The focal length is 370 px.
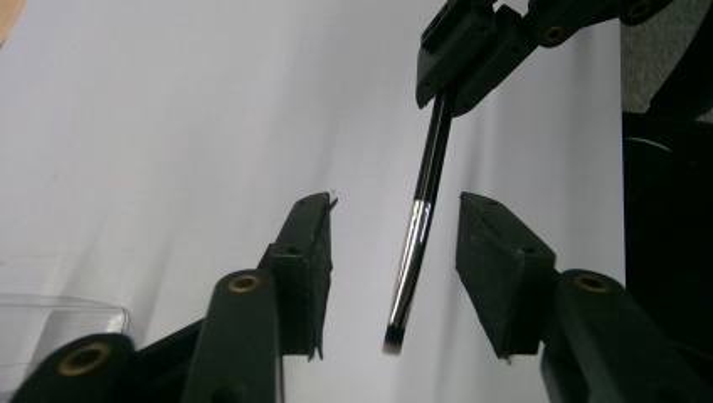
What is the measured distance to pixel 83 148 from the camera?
10.95 inches

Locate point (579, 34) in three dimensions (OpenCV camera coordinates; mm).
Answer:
(155, -116, 251)

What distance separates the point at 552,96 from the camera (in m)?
0.240

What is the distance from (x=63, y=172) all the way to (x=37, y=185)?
0.021m

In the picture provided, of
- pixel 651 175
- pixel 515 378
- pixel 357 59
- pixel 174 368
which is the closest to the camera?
pixel 174 368

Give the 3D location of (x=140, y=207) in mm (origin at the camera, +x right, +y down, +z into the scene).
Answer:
(-152, 5, 256)

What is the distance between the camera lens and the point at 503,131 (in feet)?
0.777

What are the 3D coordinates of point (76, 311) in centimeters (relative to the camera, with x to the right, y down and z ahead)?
(-18.2, 7.2, 23.5)

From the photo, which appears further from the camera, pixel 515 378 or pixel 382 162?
pixel 382 162

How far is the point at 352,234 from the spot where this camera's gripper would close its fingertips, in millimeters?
120

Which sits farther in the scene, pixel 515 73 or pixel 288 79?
pixel 288 79

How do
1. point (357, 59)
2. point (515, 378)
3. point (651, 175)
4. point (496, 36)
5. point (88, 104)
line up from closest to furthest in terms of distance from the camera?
point (496, 36) → point (515, 378) → point (357, 59) → point (88, 104) → point (651, 175)

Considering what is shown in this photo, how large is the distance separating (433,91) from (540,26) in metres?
0.039

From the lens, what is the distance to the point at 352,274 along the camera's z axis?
8.78 inches

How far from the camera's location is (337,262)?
226mm

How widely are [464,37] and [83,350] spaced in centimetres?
12.5

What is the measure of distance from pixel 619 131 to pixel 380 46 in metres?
0.169

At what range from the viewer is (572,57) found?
0.246 meters

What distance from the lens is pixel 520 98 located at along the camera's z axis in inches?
9.54

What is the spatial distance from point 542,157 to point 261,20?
9.28 inches

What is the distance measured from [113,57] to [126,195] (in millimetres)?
129

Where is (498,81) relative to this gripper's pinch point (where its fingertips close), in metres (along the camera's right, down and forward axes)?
(0.040, -0.049, 0.016)

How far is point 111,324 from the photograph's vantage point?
22.9 centimetres

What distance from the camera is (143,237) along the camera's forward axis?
24.9 cm

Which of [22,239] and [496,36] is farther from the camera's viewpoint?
[22,239]

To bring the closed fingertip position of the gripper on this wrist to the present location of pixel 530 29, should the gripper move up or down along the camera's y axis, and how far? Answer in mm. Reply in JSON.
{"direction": "up", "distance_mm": 63}

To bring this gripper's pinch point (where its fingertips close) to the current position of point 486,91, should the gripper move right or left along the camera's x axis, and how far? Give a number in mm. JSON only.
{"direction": "right", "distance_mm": 37}
